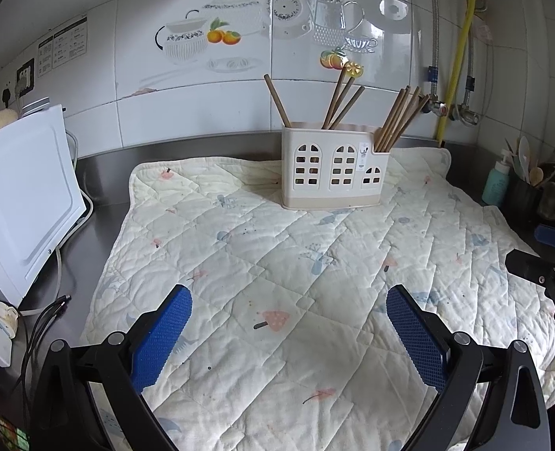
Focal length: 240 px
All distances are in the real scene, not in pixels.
Q1. Find the distance between the spot at (98,178) and the spot at (235,303).
A1. 459 mm

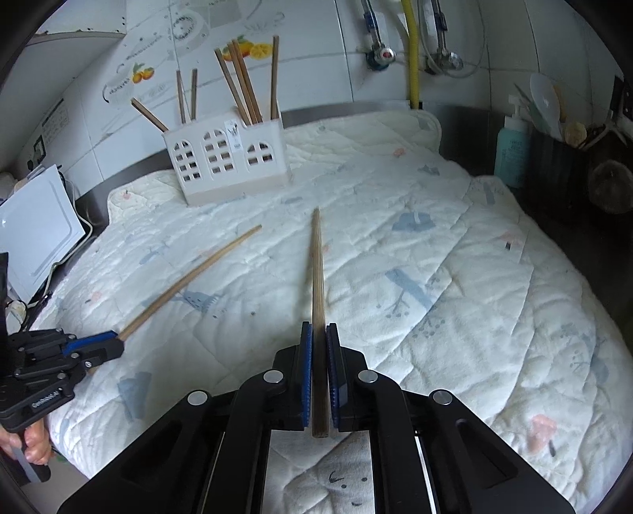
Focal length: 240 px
Q2. Find the distance between the spot at (131,201) and the spot at (507,371).
A2. 692 mm

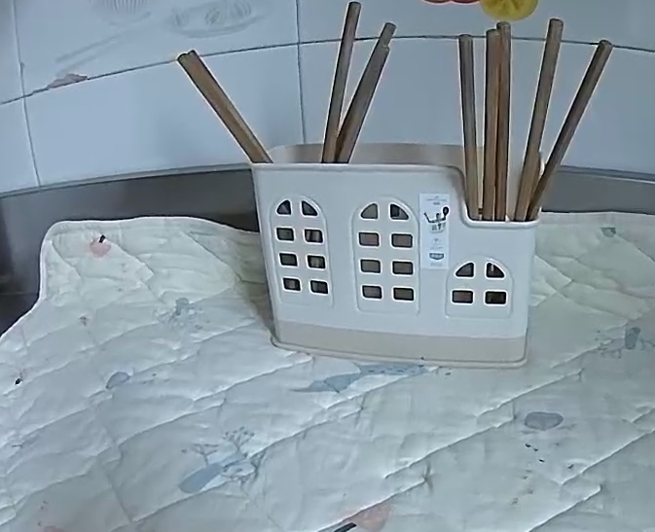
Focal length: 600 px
Q3. Find the distance between the spot at (20,7) and the spot at (304,434).
A3. 556 mm

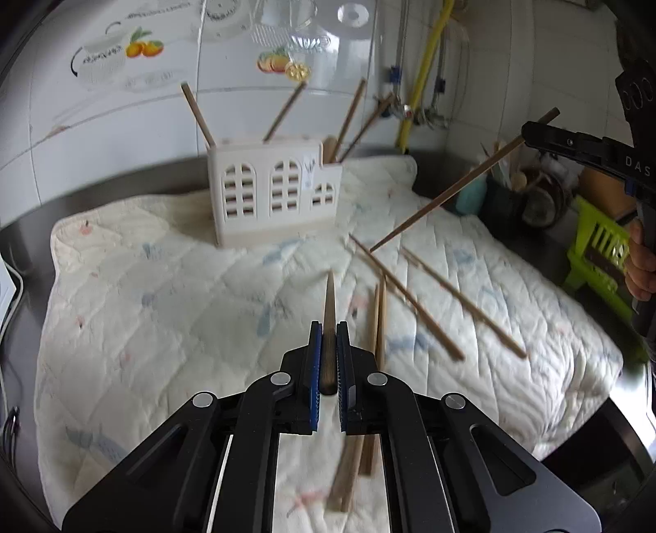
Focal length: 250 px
Q4. Find the distance between the spot at (210,263) and the spot at (188,287).
A4. 52 mm

